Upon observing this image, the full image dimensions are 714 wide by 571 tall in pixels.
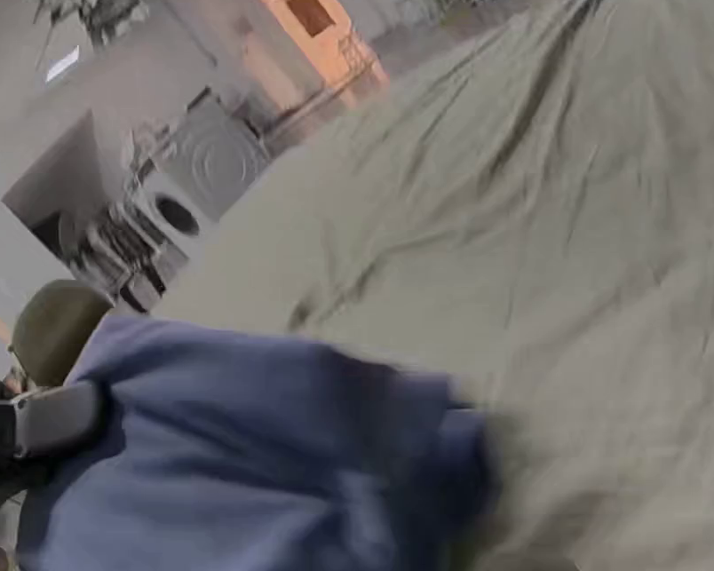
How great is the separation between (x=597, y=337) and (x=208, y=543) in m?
0.204

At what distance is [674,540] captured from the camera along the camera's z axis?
0.139 m

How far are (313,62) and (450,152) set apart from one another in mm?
7723

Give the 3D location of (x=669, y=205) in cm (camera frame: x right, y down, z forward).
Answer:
(17.9, -5.2, 25.5)

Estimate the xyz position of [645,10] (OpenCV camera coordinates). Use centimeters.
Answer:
(33.7, -37.6, 52.3)

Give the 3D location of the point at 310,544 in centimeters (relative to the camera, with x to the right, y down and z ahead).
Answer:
(-2.3, 9.4, 17.5)

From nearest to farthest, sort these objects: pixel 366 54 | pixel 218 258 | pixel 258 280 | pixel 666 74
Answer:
1. pixel 666 74
2. pixel 258 280
3. pixel 218 258
4. pixel 366 54

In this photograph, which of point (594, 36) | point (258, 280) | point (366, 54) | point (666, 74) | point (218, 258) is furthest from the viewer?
point (366, 54)

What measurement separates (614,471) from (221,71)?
8.262 m

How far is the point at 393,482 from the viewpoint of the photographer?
189 millimetres

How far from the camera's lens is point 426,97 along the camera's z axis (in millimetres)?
820

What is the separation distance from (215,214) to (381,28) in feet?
16.983

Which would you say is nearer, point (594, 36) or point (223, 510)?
point (223, 510)

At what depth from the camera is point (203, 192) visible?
9.058 ft

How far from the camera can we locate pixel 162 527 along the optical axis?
0.646 ft

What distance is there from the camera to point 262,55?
24.564 ft

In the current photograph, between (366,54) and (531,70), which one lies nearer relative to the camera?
(531,70)

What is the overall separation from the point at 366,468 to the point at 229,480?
0.203 ft

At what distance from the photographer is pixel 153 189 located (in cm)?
282.3

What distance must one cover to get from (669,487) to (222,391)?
0.187 m

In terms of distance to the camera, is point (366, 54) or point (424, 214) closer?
point (424, 214)

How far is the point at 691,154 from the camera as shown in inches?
10.69

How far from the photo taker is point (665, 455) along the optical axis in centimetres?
16.3
